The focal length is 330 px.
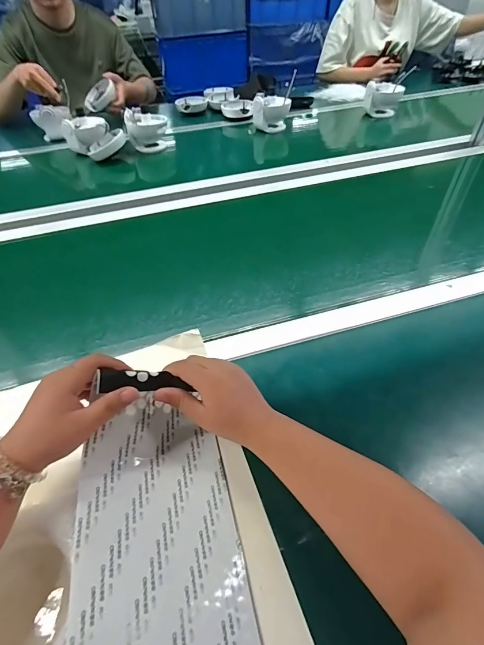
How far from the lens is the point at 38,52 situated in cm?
122.4

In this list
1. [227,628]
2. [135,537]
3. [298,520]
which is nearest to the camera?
[227,628]

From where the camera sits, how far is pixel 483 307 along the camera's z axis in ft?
1.61

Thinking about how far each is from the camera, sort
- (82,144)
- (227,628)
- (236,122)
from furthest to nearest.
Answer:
(236,122), (82,144), (227,628)

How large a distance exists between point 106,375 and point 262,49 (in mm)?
2652

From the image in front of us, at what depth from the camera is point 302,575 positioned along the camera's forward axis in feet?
0.93

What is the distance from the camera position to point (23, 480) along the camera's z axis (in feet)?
0.87

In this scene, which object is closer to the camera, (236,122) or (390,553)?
(390,553)

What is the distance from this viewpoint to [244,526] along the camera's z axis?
0.31m

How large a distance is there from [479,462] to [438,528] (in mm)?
155

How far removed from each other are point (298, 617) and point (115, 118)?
49.23 inches

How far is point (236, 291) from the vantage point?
541 millimetres

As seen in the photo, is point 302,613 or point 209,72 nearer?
point 302,613

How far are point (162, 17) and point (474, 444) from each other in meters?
2.54

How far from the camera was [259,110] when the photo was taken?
3.380 feet

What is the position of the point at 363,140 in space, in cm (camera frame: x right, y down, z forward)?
(43.6, -65.1, 119.2)

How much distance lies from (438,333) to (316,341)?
0.571 ft

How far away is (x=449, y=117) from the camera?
161.2 cm

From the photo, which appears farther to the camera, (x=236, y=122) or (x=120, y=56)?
(x=120, y=56)

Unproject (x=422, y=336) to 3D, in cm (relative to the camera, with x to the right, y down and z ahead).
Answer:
(25.4, 2.0, 46.8)

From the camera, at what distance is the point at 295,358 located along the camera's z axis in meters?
0.45

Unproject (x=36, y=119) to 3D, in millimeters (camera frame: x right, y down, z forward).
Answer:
(-642, -633, 1038)

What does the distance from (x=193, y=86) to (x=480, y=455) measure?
254.8 cm
